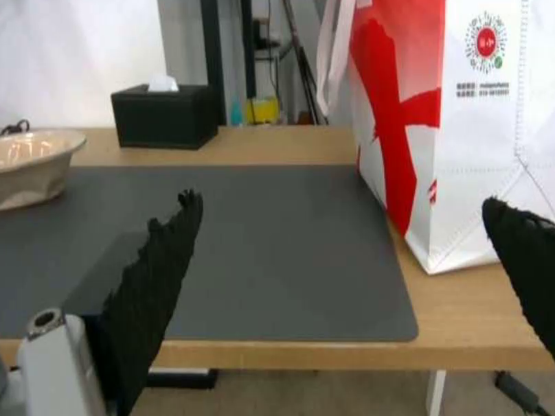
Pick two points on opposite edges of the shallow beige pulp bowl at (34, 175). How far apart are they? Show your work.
True size ≈ 12.2 cm
Endpoints: (26, 132), (39, 201)
Size in pixels = √((39 − 26)² + (201 − 132)²) = 70 px
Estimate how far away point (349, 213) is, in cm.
52.8
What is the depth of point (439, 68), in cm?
34.2
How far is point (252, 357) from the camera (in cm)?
34.0
